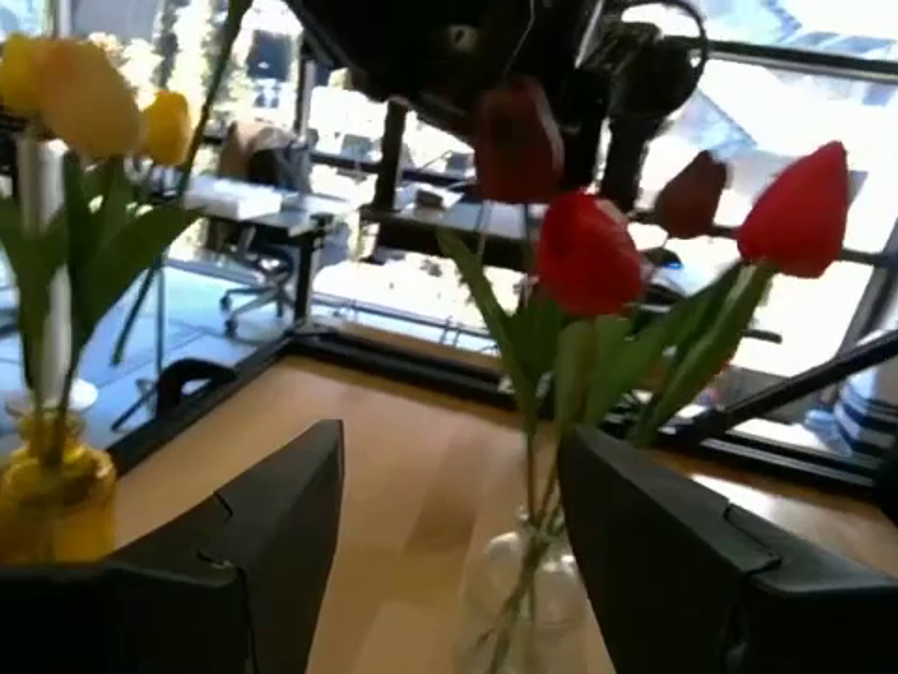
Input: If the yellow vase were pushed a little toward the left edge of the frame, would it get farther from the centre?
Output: Yes
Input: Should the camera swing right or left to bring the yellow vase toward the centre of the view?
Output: Left
